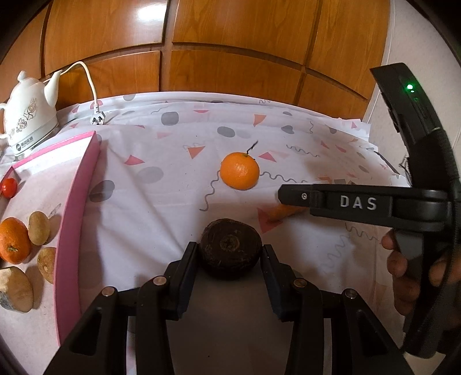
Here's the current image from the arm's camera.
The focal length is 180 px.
A gripper closing on the orange at (239,172) needs an opening of about 4.0 cm.
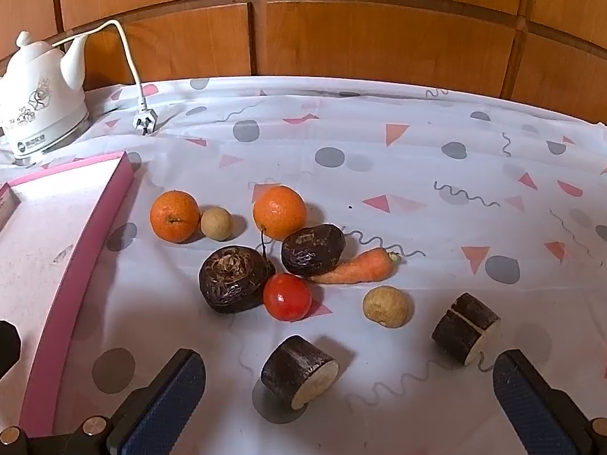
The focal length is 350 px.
A gripper closing on the red tomato needs an opening of about 2.9 cm.
